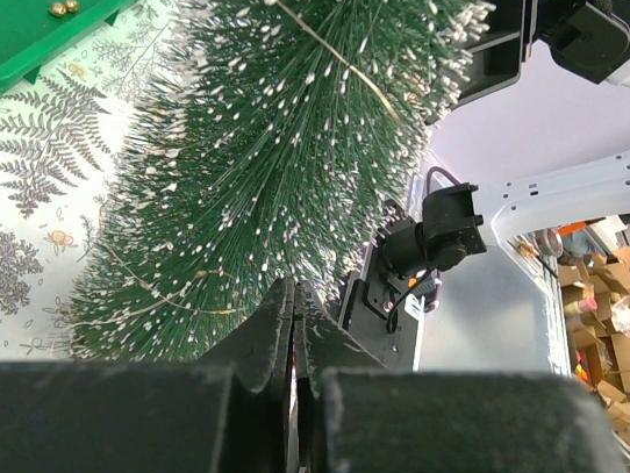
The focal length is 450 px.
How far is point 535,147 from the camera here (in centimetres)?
82.4

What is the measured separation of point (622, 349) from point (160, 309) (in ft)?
10.789

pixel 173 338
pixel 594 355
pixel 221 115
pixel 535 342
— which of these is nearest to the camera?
pixel 221 115

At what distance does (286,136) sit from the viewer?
0.140 m

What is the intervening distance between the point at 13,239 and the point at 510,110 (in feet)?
2.483

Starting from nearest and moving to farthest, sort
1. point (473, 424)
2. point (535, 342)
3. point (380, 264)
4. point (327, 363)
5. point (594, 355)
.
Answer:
point (473, 424)
point (327, 363)
point (380, 264)
point (535, 342)
point (594, 355)

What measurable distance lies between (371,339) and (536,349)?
1.561 feet

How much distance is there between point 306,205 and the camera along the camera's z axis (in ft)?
0.512

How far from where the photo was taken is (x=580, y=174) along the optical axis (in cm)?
49.9

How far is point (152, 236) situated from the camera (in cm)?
17.5

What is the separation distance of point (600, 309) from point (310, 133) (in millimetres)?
3528

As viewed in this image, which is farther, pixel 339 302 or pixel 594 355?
pixel 594 355

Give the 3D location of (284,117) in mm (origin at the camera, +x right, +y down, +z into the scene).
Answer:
(-9, -36, 136)

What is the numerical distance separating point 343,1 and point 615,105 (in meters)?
0.797

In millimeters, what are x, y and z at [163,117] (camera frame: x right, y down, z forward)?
(-50, -39, 147)

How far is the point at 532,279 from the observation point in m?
0.986

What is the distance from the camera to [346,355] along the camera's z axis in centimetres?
8.5

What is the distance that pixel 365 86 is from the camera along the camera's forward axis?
0.129 meters

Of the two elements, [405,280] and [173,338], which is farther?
[405,280]

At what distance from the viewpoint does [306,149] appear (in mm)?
143

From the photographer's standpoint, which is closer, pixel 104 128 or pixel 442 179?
pixel 104 128

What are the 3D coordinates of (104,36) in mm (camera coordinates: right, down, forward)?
(-223, -212, 466)

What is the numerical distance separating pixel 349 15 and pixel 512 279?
898mm
